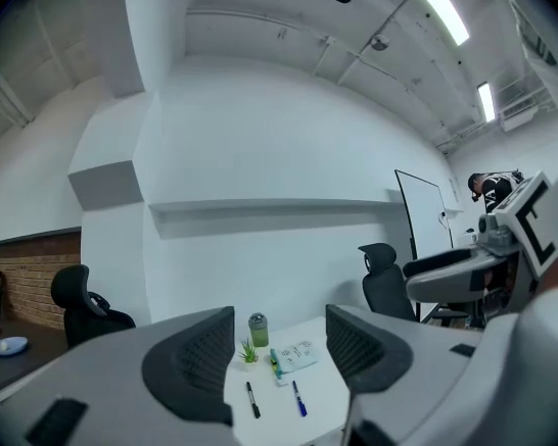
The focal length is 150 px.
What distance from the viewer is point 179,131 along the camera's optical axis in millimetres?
740

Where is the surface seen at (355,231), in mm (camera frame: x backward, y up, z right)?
(-1157, -61, 608)

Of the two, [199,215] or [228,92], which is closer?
[199,215]

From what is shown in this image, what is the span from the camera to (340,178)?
102.1cm

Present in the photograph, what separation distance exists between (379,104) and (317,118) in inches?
65.56

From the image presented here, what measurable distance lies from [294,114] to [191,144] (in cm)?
78.0

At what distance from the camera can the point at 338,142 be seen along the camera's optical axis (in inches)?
44.37

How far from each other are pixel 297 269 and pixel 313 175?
23.93 inches

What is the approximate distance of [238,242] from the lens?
86.2 cm

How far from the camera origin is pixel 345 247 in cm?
109.0

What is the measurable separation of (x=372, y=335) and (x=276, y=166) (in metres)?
0.906

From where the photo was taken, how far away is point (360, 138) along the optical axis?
1265 millimetres

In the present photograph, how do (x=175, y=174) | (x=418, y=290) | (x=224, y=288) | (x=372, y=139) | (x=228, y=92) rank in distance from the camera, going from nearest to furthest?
(x=418, y=290) < (x=175, y=174) < (x=224, y=288) < (x=228, y=92) < (x=372, y=139)

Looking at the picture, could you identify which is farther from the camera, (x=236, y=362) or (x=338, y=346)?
(x=236, y=362)

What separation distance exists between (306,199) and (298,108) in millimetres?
809

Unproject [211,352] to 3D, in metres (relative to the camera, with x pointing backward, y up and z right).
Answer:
(-0.058, -0.064, -0.034)

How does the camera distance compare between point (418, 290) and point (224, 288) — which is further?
point (224, 288)

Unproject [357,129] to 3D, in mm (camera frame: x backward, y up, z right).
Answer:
(-1296, 930, 757)

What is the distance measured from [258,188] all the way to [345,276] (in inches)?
33.84

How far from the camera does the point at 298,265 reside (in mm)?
941

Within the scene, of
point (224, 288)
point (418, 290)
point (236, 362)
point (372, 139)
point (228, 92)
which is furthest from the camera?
point (372, 139)

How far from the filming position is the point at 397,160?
4.703 feet

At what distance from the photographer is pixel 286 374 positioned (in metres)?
0.379
